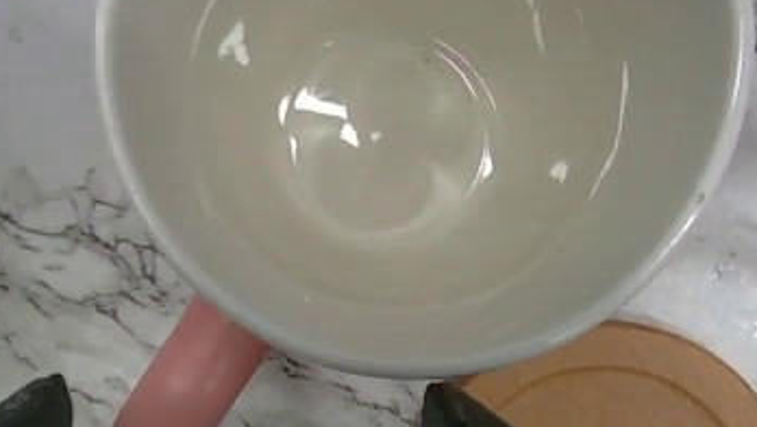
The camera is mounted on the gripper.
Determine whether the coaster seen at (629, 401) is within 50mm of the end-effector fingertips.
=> No
